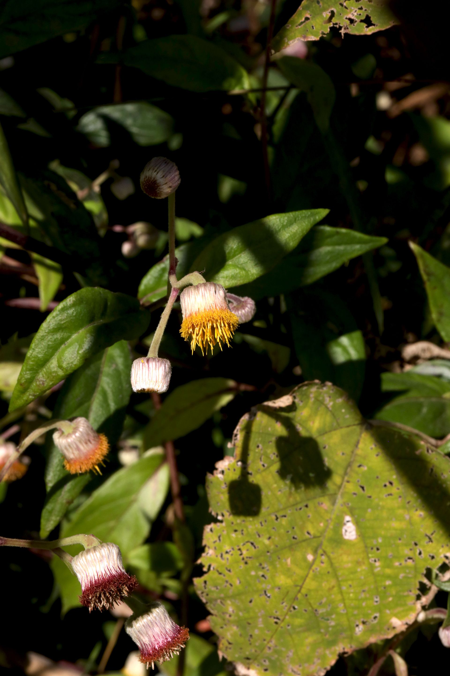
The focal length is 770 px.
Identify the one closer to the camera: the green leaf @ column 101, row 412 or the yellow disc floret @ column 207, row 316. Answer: yellow disc floret
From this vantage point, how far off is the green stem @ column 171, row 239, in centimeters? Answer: 16.7
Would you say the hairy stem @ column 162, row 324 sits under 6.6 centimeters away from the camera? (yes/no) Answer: no
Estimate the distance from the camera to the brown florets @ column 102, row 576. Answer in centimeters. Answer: 15.7
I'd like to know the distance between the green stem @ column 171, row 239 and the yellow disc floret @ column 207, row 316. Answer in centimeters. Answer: 2.1
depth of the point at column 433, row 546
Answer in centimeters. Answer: 20.1
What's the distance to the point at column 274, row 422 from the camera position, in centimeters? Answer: 20.6
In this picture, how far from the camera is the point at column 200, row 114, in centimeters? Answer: 25.9
